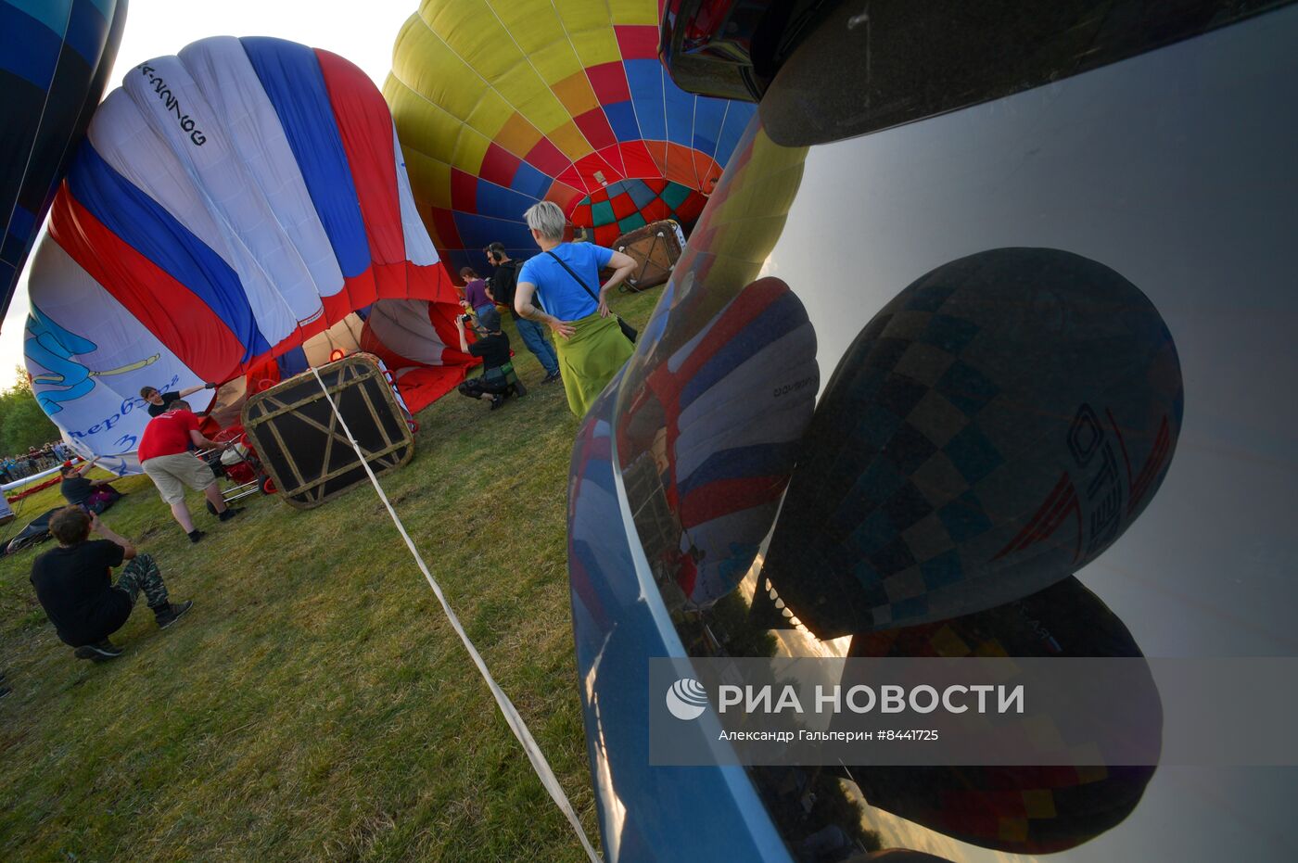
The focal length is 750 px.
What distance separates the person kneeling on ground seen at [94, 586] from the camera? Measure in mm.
Around 4936 millimetres.
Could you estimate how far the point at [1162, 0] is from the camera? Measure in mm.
Maybe 1503 millimetres.
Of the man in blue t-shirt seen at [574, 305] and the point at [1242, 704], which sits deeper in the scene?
The man in blue t-shirt seen at [574, 305] is the farther one.
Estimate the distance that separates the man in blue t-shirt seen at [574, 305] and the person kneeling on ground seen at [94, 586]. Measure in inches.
Roughly 147.3 inches.
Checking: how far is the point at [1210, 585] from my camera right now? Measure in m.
1.428 metres from the camera.
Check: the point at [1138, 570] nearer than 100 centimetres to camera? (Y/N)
N
